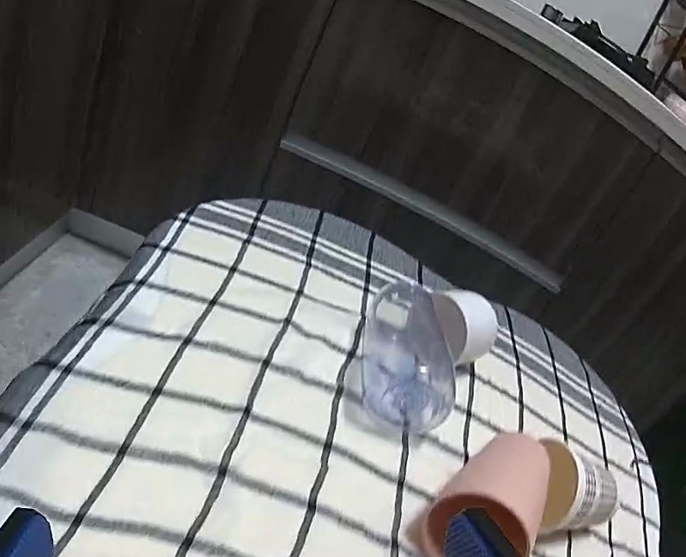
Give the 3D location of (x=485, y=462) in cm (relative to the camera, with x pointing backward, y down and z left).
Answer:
(-32.4, 11.6, -9.7)

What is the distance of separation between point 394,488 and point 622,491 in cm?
29.4

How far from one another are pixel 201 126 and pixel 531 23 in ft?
1.982

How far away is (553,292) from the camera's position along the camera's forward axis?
3.197 ft

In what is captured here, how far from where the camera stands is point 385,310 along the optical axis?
1.371 ft

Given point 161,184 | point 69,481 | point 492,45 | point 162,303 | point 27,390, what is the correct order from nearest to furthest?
point 69,481 < point 27,390 < point 162,303 < point 492,45 < point 161,184

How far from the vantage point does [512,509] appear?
27.5cm

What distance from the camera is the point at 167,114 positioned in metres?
0.923

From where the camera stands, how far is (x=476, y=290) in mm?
1006

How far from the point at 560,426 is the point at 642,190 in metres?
0.568

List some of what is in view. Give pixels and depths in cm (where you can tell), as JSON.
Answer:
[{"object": "clear plastic cup", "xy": [403, 361]}, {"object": "pink cup", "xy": [494, 483], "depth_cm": 29.4}, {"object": "cloth", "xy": [171, 438], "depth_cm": 29.5}, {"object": "white cup", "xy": [470, 324], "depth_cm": 43.6}]

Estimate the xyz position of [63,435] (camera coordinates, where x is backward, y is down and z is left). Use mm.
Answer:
(-260, 87, 159)

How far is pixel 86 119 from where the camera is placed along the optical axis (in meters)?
0.929

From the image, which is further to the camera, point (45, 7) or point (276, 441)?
point (45, 7)

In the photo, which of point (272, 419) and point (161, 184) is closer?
point (272, 419)

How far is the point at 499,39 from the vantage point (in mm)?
767

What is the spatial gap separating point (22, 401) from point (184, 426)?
0.336 feet

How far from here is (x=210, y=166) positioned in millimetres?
970
